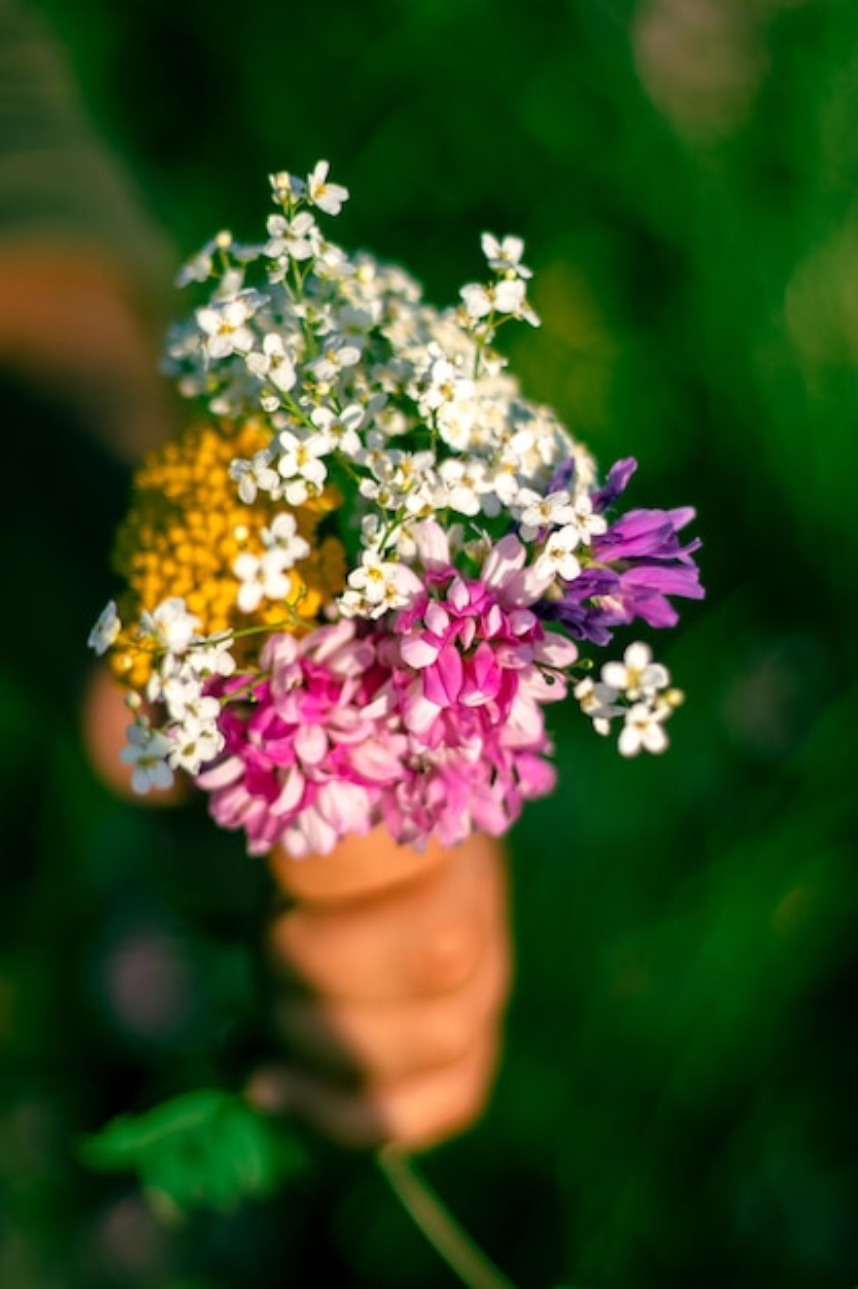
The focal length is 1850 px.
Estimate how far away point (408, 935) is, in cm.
41.2
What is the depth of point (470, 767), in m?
0.334
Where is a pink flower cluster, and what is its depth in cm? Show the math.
Position in the image: (396, 713)
Opposite edges: (215, 812), (556, 635)
Size in the image = √((556 − 215)² + (812 − 635)²) = 384 px
Physical size ≈ 6.9 cm
Depth = focal length × physical size ÷ size in the image = 1850 × 6.9 ÷ 384 = 33.2 cm
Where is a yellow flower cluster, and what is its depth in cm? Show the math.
Position in the image: (210, 542)
Opposite edges: (112, 662), (268, 433)
Size in the image = √((268 − 112)² + (662 − 433)²) = 277 px
Physical size ≈ 5.2 cm
Depth = focal length × physical size ÷ size in the image = 1850 × 5.2 ÷ 277 = 34.7 cm
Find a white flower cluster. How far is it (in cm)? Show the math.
Position in the image: (375, 458)
Opposite edges: (282, 173), (628, 754)
Size in the image = √((628 − 282)² + (754 − 173)²) = 676 px
Physical size ≈ 12.2 cm
Depth = focal length × physical size ÷ size in the image = 1850 × 12.2 ÷ 676 = 33.4 cm
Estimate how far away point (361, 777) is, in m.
0.332
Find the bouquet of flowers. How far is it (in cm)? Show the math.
Position in the image: (375, 556)
Opposite edges: (282, 173), (443, 841)
Size in the image = √((443 − 282)² + (841 − 173)²) = 687 px
Physical size ≈ 12.3 cm
Depth = focal length × physical size ÷ size in the image = 1850 × 12.3 ÷ 687 = 33.1 cm
